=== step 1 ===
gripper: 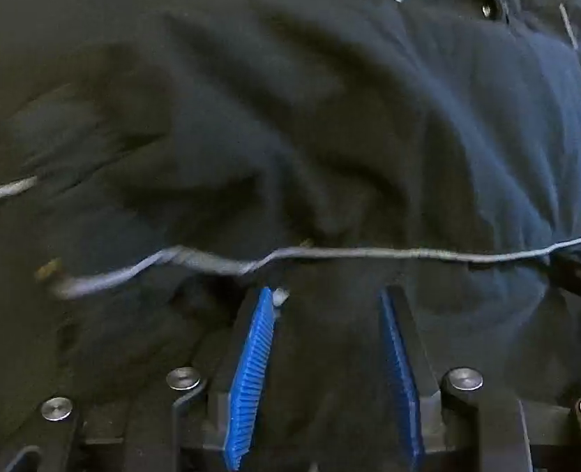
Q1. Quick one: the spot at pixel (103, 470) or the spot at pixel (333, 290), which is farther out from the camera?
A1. the spot at pixel (333, 290)

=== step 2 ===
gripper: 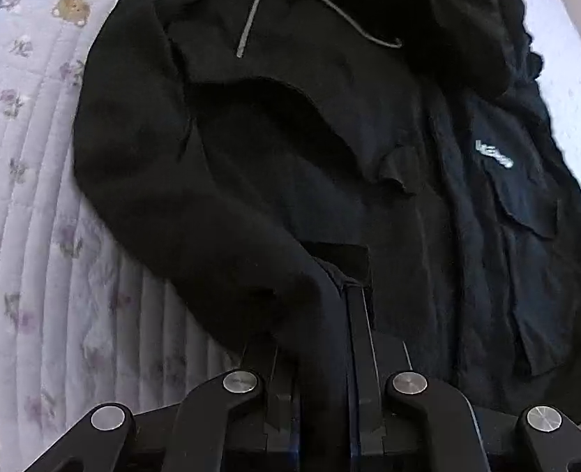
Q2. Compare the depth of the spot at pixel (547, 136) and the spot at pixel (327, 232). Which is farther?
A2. the spot at pixel (547, 136)

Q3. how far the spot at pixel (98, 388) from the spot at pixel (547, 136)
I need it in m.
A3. 0.542 m

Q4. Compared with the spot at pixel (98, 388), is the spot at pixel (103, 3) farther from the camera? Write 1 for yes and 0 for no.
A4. 1

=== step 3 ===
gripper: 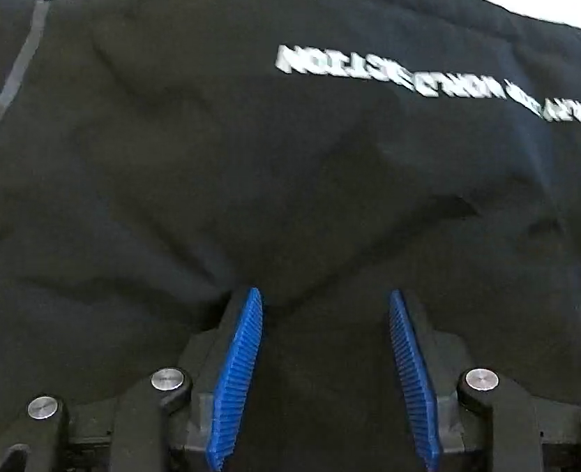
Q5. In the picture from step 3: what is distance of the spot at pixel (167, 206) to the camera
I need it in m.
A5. 0.125 m

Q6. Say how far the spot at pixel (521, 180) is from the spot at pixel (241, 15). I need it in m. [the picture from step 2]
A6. 0.338 m

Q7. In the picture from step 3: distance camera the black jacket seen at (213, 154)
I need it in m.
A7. 0.129 m

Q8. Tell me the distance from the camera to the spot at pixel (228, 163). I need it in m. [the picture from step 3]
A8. 0.129 m

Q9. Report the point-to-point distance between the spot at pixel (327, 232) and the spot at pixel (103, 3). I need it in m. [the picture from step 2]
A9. 0.192 m

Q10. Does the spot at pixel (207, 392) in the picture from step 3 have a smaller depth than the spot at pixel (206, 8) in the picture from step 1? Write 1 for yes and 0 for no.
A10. 1

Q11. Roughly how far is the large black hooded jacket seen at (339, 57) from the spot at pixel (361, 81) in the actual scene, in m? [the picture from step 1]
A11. 0.012 m

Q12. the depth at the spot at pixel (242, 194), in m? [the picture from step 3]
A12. 0.130 m

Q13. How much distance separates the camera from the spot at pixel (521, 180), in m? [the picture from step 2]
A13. 0.415 m

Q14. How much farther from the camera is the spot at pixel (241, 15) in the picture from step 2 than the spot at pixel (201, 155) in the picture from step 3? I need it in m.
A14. 0.121 m

